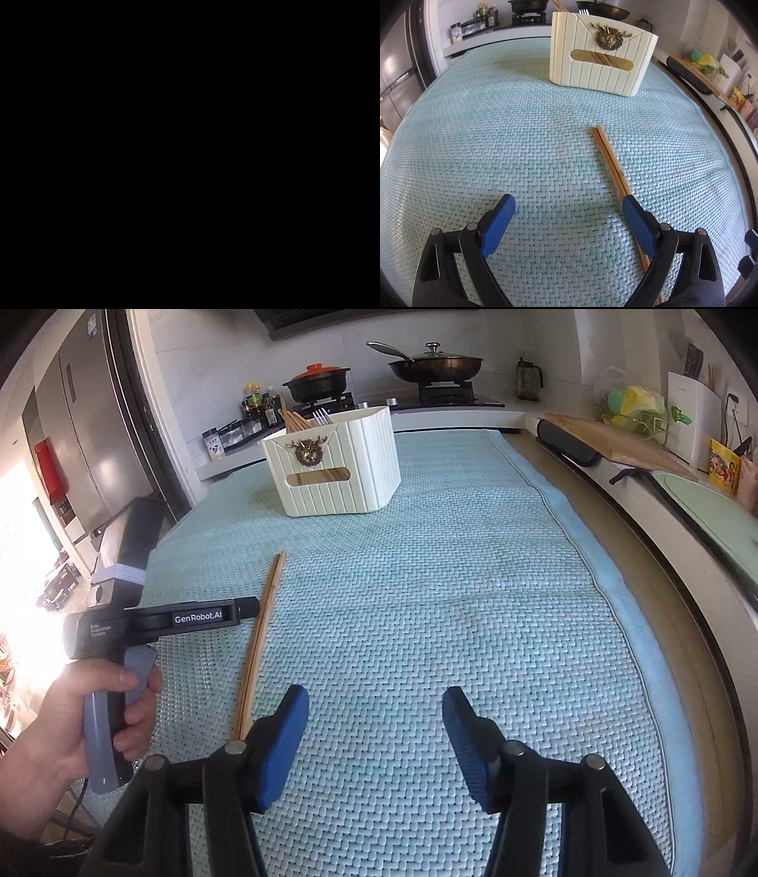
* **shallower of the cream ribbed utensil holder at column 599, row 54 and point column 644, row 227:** point column 644, row 227
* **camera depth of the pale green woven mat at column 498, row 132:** 15.5 centimeters
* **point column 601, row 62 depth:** 17.8 centimeters
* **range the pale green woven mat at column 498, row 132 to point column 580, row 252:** 14.9 centimeters
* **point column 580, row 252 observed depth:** 9.4 centimeters
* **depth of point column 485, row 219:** 7.5 centimeters
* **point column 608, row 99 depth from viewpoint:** 21.4 centimeters
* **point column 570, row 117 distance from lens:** 17.4 centimeters
